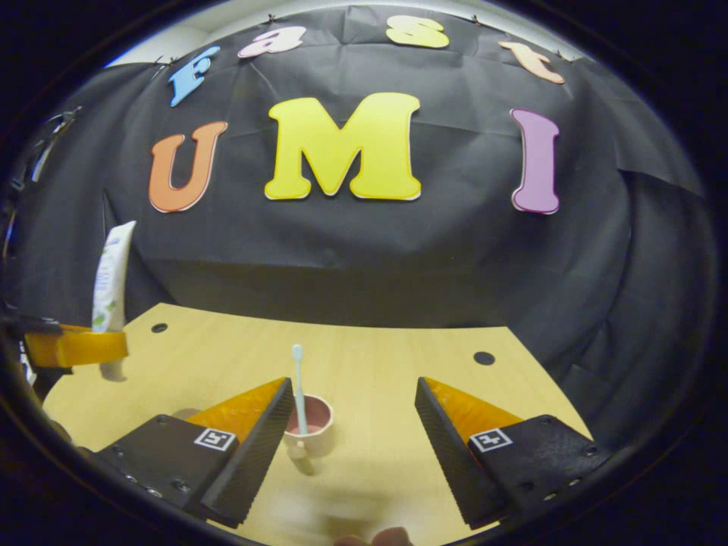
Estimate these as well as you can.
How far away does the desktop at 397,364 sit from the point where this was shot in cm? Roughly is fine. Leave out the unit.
46
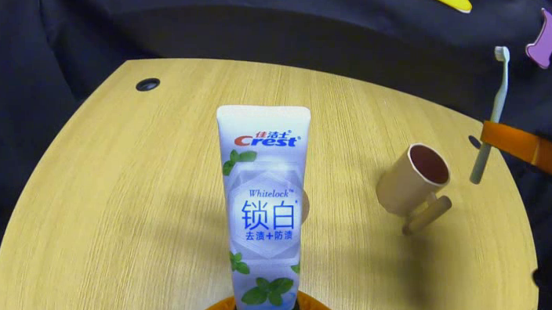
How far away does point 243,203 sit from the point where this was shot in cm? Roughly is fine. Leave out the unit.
9
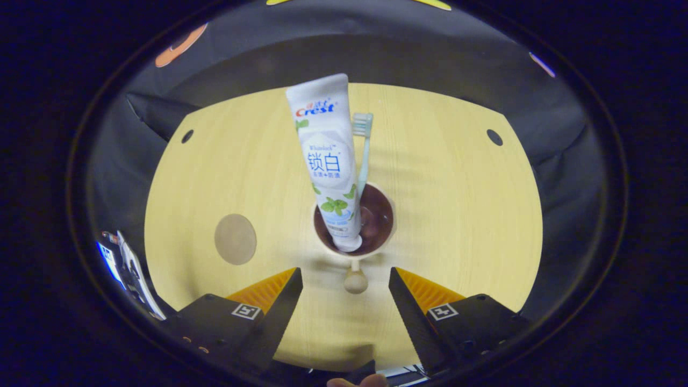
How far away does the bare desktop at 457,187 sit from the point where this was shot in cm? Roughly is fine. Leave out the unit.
26
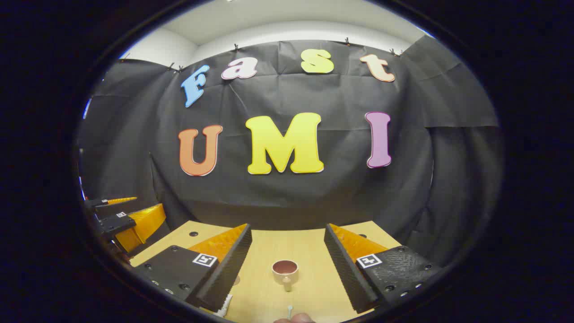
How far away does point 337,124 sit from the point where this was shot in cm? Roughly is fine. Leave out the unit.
61
